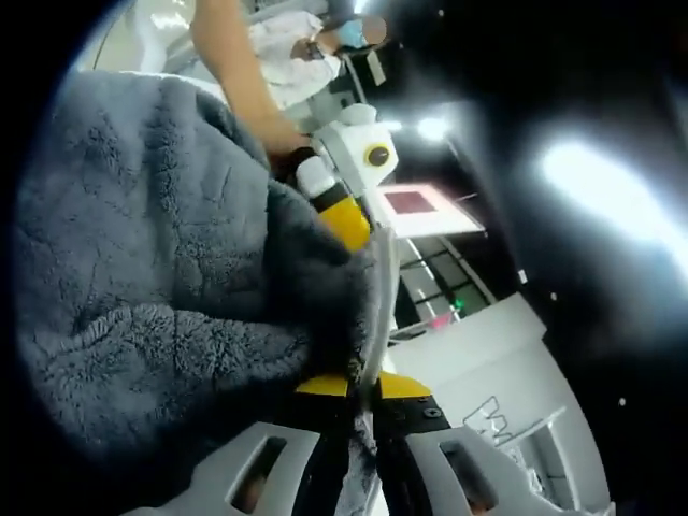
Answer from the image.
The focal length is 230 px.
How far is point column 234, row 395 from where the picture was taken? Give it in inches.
3.1 inches.

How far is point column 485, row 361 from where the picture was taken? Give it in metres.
2.163 metres.

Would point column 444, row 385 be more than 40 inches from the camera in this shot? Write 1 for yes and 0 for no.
1

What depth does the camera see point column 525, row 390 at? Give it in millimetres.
1715 millimetres.

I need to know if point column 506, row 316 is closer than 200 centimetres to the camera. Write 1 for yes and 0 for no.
0

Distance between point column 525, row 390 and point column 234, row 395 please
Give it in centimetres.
282.4 centimetres.

